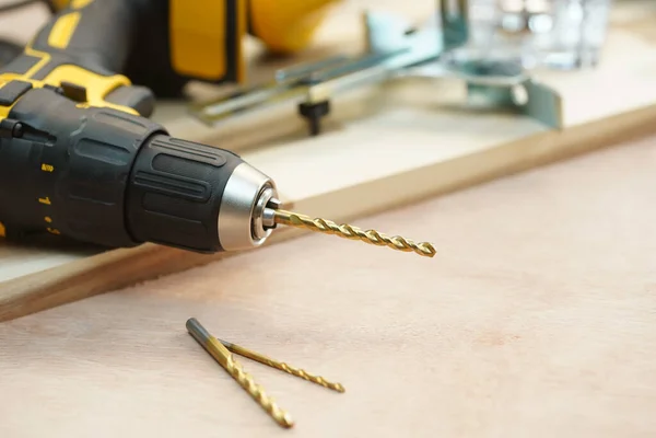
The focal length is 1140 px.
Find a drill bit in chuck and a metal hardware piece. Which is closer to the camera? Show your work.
Drill bit in chuck: pixel (352, 232), depth ≈ 44.2 cm
Metal hardware piece: pixel (394, 62), depth ≈ 61.6 cm
Depths: 44.2 < 61.6
Answer: drill bit in chuck
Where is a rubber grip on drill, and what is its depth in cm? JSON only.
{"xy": [178, 193], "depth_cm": 44.3}
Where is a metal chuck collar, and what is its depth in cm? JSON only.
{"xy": [247, 209], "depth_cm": 43.7}
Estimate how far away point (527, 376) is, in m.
0.43
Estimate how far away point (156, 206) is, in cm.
44.6
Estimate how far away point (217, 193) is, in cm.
43.8
